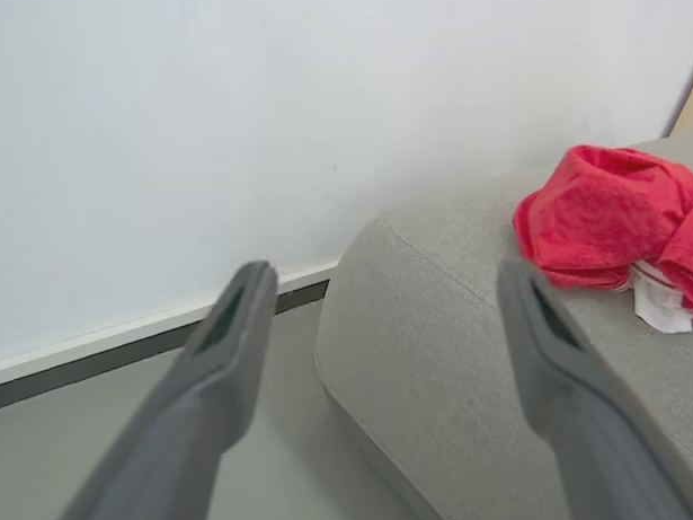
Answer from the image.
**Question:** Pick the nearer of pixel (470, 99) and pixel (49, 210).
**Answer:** Pixel (49, 210).

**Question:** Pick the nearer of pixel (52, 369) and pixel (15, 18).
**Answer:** Pixel (15, 18).

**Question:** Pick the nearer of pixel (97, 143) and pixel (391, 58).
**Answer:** Pixel (97, 143).

